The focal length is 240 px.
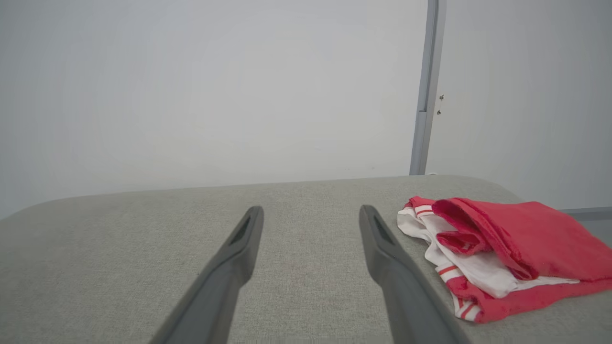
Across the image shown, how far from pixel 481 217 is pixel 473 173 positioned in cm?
57.9

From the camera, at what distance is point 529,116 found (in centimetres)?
62.6

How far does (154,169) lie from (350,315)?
0.68 meters

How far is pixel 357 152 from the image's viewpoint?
0.64 m

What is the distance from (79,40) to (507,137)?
3.706 ft

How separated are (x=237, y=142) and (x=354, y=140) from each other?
0.31m

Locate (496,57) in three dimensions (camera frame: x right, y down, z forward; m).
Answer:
(0.470, -0.282, 0.561)

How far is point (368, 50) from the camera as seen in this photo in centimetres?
53.3

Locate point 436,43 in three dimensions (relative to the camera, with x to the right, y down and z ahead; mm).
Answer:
(303, -294, 531)

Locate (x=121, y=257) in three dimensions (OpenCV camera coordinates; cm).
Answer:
(-24.1, 11.4, 30.4)

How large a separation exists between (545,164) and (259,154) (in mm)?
852

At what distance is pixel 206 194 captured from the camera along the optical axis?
0.45 m

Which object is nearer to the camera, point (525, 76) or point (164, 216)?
point (164, 216)

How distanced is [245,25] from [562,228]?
24.86 inches

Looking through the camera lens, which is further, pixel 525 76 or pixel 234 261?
pixel 525 76

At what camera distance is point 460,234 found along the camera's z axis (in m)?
0.25

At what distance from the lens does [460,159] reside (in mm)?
685

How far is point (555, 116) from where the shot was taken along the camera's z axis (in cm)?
62.7

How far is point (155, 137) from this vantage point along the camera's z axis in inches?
25.00

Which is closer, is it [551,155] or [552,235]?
[552,235]

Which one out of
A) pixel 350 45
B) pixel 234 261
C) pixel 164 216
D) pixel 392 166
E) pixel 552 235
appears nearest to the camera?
pixel 234 261

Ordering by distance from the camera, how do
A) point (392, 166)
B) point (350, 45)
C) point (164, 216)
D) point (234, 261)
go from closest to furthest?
point (234, 261), point (164, 216), point (350, 45), point (392, 166)

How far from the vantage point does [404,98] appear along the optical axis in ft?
1.90
